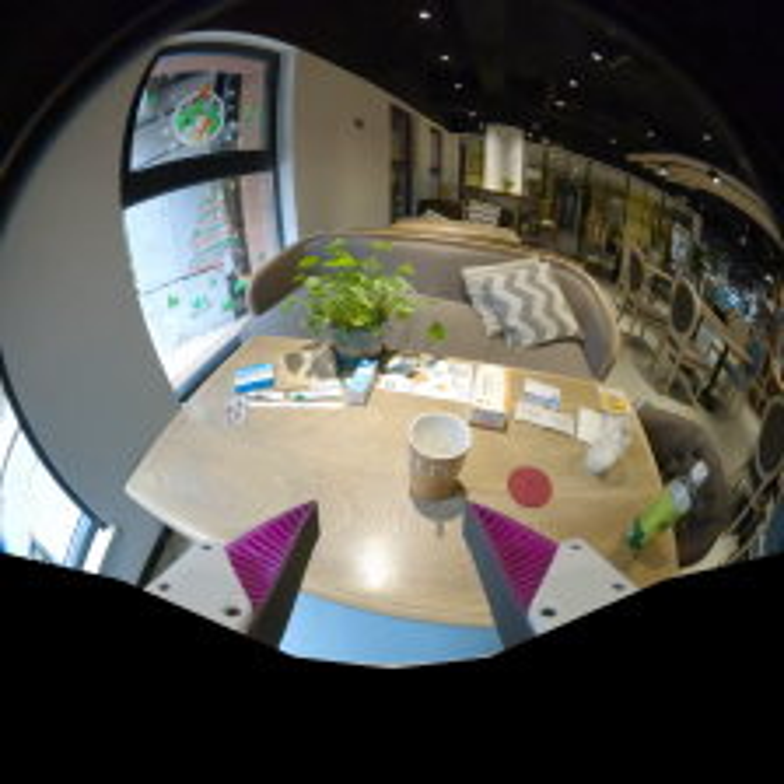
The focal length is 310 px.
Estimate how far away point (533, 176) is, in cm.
430.5
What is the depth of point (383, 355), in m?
0.809
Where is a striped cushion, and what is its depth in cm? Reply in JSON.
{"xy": [533, 309], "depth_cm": 126.2}
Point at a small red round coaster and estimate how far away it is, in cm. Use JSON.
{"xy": [533, 488], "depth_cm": 49.4}
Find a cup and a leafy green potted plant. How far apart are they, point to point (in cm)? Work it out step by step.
Cup: pixel (439, 446), depth ≈ 49.3 cm
Leafy green potted plant: pixel (351, 299), depth ≈ 65.6 cm
Gap across the image ≈ 33.9 cm
Depth gap = 65.6 − 49.3 = 16.3 cm
Distance = √(gap across the image² + depth gap²) = √(33.9² + 16.3²) = 37.6 cm
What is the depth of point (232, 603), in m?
0.060
